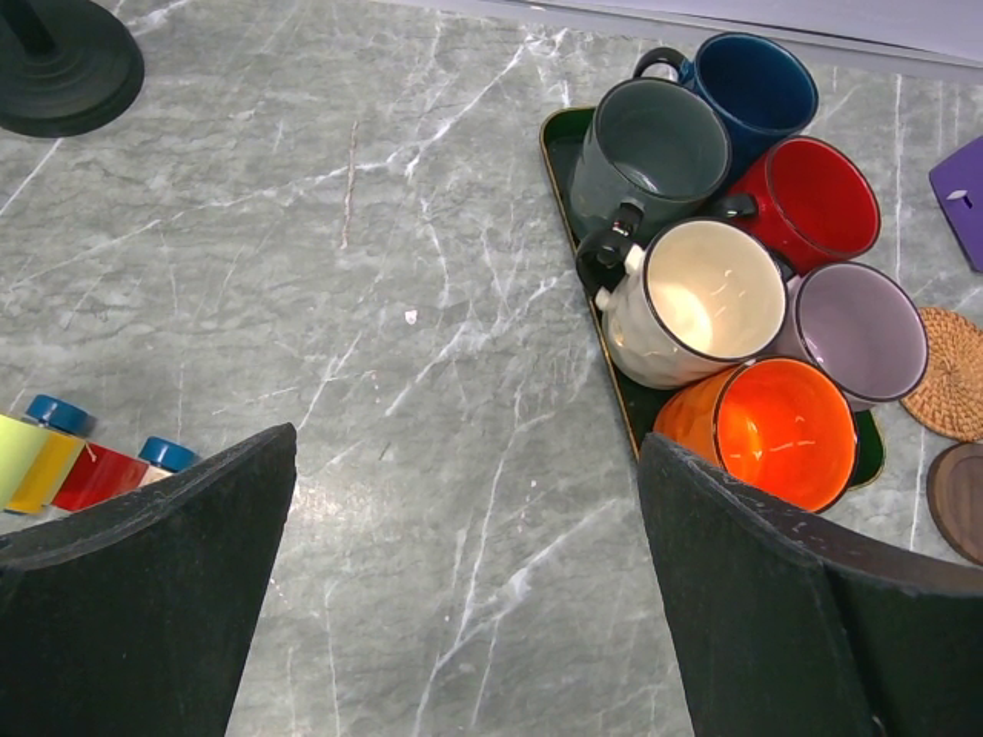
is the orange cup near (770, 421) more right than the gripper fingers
Yep.
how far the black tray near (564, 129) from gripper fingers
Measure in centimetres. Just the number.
37
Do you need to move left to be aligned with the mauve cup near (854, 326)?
Nope.
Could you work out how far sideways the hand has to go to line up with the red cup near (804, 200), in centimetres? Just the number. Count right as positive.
22
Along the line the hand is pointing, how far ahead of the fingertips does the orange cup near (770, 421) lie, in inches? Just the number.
5
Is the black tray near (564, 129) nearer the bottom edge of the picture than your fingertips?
Nope.
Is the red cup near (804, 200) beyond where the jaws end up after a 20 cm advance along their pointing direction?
Yep.
